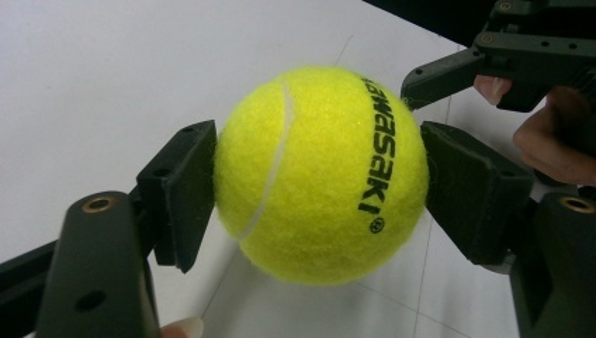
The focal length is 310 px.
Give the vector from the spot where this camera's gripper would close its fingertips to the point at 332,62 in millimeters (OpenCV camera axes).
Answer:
(22, -77, 125)

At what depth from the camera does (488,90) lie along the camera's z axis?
16.3cm

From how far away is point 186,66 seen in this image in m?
0.194

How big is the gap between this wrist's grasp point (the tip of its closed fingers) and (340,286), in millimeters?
74

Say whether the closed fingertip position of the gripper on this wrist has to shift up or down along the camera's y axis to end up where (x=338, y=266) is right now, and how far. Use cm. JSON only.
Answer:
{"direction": "down", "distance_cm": 2.8}

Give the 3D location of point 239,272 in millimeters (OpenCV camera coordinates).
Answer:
(-26, 47, 138)

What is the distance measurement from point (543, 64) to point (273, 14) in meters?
0.188

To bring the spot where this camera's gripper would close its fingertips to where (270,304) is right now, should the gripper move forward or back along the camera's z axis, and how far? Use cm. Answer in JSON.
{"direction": "forward", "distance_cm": 2.7}

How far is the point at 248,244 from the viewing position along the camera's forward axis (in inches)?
3.03

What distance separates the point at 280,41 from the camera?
231 mm

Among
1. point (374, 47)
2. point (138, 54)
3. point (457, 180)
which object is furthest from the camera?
point (374, 47)

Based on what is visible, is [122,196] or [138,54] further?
[138,54]

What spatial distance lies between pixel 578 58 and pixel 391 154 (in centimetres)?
12.6

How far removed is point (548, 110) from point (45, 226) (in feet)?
0.881

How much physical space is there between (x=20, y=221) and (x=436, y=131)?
0.546ft

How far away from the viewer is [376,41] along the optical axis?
0.860ft

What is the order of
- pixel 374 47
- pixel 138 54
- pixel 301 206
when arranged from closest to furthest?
pixel 301 206, pixel 138 54, pixel 374 47

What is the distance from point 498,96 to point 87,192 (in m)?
0.210

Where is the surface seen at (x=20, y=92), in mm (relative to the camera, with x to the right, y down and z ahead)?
(-143, -40, 156)

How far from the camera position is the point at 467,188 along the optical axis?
3.24 inches

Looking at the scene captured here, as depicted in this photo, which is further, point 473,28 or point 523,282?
point 473,28

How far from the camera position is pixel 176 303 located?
0.126 meters

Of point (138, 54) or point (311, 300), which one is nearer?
point (311, 300)

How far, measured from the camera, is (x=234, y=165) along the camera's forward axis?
2.91 inches

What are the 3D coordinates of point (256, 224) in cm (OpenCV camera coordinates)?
(-1.0, 1.3, 7.1)

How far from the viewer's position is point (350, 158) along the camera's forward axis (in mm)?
64
